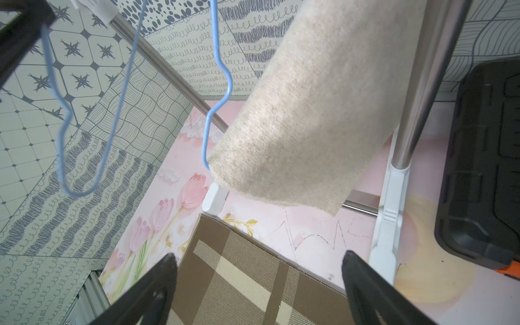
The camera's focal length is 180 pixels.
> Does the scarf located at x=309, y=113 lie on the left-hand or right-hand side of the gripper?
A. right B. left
A.
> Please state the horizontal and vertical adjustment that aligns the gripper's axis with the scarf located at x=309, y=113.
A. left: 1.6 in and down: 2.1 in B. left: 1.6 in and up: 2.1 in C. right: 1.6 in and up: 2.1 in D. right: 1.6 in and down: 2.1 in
C.
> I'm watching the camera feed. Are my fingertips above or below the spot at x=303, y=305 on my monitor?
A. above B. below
A.
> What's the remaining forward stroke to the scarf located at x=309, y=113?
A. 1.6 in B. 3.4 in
B.
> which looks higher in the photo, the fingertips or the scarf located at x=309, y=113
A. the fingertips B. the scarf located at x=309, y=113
B.
